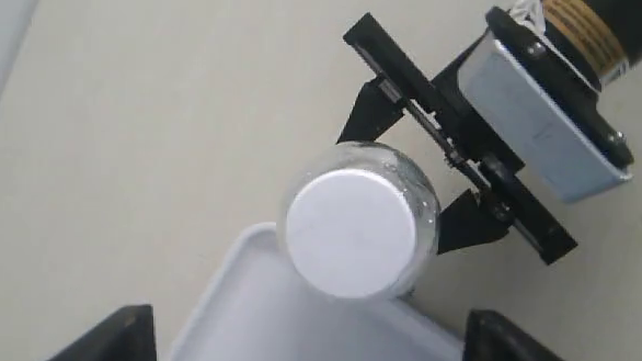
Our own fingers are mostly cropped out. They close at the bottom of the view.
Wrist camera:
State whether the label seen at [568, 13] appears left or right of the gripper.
right
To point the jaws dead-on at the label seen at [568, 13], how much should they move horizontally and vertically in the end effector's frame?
right by 0.114 m; up by 0.066 m
